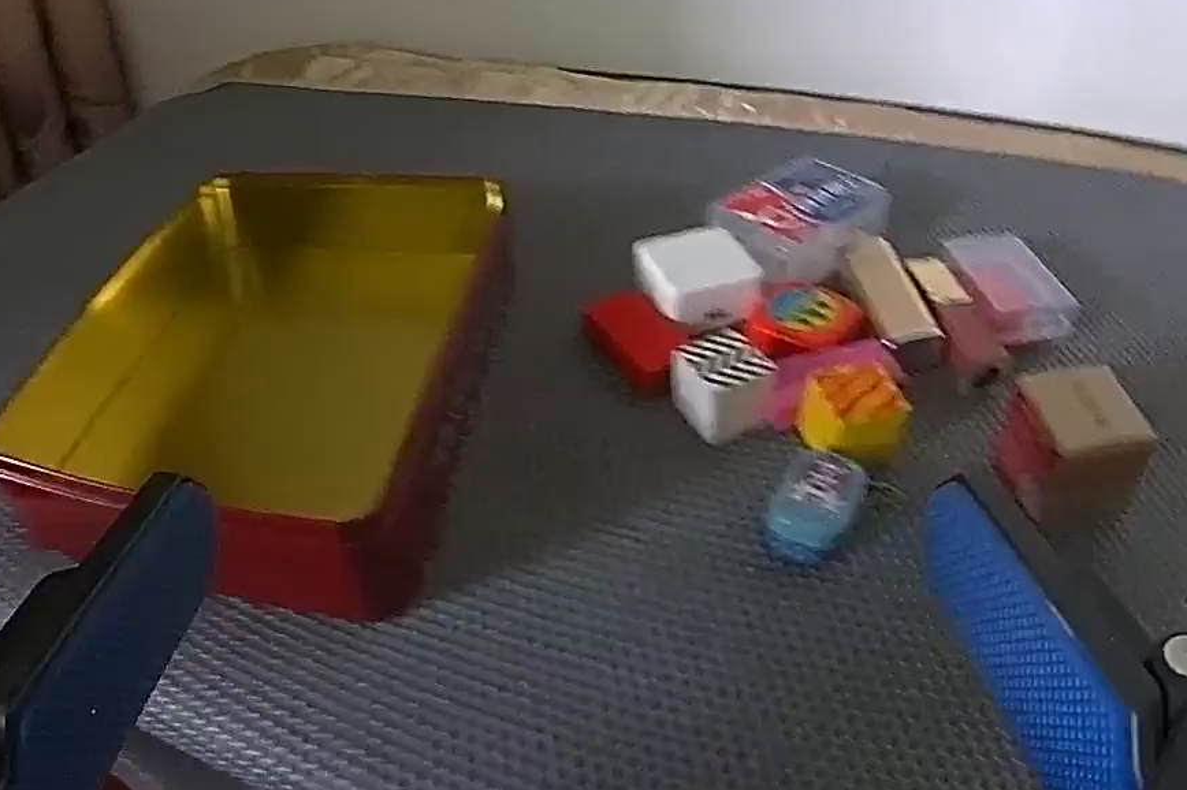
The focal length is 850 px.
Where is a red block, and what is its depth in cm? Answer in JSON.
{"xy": [627, 327], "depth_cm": 38.2}
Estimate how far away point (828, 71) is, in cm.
63.2
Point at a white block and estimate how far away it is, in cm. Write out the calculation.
Position in the image: (702, 276)
Opposite edges: (644, 289), (758, 267)
Apparent size = sqrt((758 - 644)**2 + (289 - 267)**2) = 116 px
Actual size ~ 5.6 cm
Distance = focal length * actual size / apparent size = 850 * 5.6 / 116 = 41.0 cm
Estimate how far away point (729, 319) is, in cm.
39.1
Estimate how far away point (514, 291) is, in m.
0.425
